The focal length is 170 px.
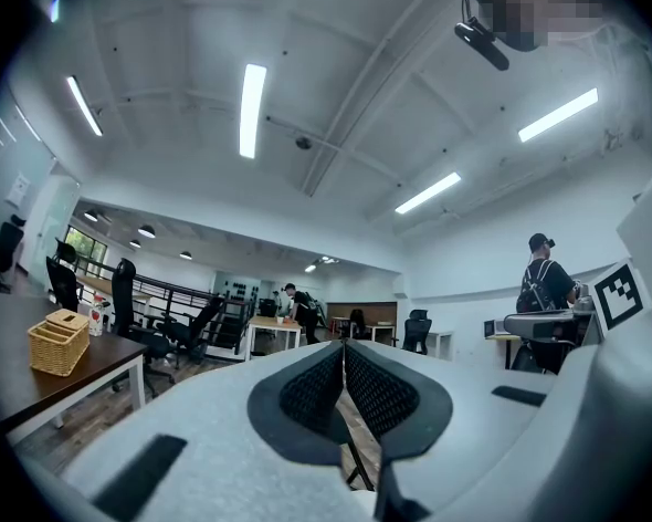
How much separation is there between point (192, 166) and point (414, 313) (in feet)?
15.987

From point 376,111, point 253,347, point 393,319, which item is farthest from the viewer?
point 393,319

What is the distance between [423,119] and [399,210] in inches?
57.26

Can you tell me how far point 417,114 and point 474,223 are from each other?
89.77 inches

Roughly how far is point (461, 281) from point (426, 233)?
144.1cm

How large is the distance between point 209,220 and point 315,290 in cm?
402.2

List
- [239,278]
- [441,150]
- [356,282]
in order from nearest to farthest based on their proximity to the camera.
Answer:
[441,150] < [239,278] < [356,282]

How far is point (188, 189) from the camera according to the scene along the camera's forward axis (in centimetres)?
254.2

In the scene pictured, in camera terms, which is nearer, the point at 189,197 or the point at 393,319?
the point at 189,197

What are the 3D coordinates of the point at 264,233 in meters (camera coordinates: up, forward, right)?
(0.488, 2.943, -1.115)

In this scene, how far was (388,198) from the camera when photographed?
3220mm

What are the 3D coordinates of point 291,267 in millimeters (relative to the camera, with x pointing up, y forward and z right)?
(-210, 5692, -1192)

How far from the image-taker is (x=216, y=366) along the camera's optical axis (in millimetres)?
1893

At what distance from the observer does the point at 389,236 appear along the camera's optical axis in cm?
405.5

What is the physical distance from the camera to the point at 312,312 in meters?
3.138

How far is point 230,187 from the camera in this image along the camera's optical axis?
2858mm

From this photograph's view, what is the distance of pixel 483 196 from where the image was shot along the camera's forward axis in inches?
86.23

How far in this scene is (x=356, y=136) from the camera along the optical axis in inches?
79.01

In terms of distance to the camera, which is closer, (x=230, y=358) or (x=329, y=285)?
(x=230, y=358)

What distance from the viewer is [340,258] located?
341.2cm

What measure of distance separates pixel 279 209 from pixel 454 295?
12.663ft

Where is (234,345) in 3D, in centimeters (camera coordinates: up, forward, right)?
(-146.6, 257.0, -159.3)

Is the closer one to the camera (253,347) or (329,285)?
(253,347)
